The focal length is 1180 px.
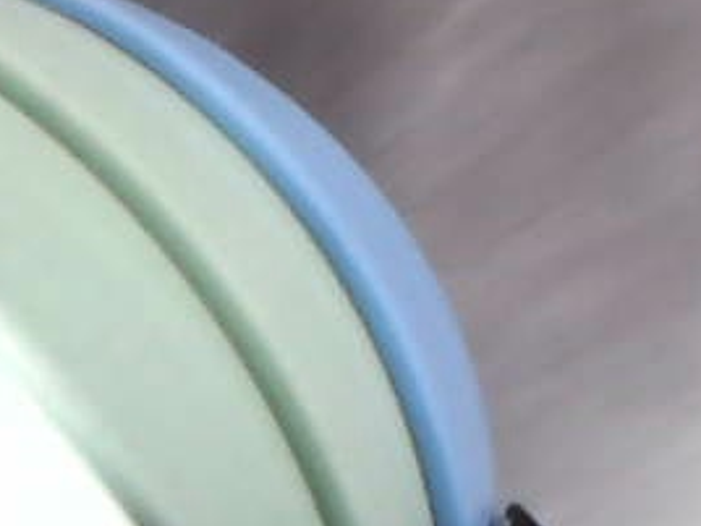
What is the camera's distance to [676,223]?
0.637 feet

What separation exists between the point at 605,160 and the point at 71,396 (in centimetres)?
13.9

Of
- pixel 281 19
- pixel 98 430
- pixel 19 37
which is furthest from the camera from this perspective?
pixel 281 19

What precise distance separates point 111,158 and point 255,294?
15 mm

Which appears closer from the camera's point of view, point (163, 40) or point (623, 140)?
point (163, 40)

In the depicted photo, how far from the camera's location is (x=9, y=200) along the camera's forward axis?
83mm

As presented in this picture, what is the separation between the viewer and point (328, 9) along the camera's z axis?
0.693ft

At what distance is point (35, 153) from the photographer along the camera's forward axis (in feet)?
0.289

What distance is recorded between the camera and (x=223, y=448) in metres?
0.083

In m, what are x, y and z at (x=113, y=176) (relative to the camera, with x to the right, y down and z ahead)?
(-0.018, -0.007, 0.092)

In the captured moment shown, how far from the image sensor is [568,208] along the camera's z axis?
19.9 cm

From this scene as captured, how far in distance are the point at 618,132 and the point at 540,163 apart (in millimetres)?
14

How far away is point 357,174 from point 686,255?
0.086 metres

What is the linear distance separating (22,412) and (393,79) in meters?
0.098

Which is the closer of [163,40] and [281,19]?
[163,40]

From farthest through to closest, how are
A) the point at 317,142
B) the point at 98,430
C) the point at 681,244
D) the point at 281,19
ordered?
1. the point at 281,19
2. the point at 681,244
3. the point at 317,142
4. the point at 98,430

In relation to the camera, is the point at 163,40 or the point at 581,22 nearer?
the point at 163,40

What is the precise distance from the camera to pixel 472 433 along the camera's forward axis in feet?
0.444

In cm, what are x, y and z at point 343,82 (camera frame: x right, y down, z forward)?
(-0.1, -3.2, 21.1)

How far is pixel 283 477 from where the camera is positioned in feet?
0.288

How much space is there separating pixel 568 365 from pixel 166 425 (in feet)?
0.430

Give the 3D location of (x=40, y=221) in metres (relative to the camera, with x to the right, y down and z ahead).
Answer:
(-0.021, -0.003, 0.083)

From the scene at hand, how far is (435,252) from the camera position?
20.7 cm
